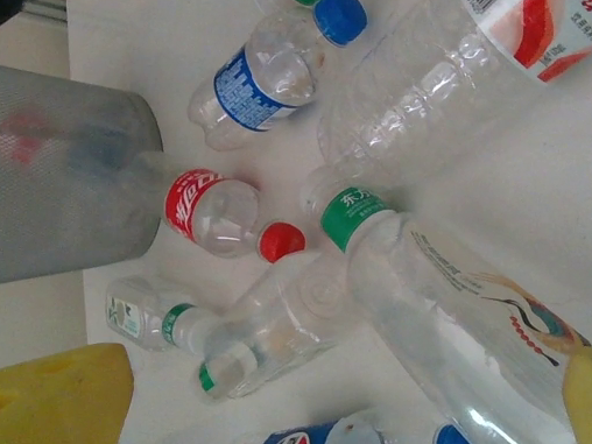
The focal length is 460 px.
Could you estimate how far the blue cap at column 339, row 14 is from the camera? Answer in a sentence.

From where the picture was taken, the blue cap at column 339, row 14 is about 10.7 inches away.

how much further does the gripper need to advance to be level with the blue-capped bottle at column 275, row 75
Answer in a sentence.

The forward offset of the blue-capped bottle at column 275, row 75 from the gripper's fingertips along the tool axis is 9.2 inches.

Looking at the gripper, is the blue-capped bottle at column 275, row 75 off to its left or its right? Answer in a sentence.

To center on the blue-capped bottle at column 275, row 75, the arm must translate left.

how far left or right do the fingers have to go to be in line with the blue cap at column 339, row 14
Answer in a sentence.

The lateral move that lines the hand up with the blue cap at column 339, row 14 is 0.2 inches left.

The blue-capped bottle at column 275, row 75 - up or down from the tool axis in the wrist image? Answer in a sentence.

Aiming the end effector at the blue-capped bottle at column 275, row 75 requires, in the camera image, a move up.

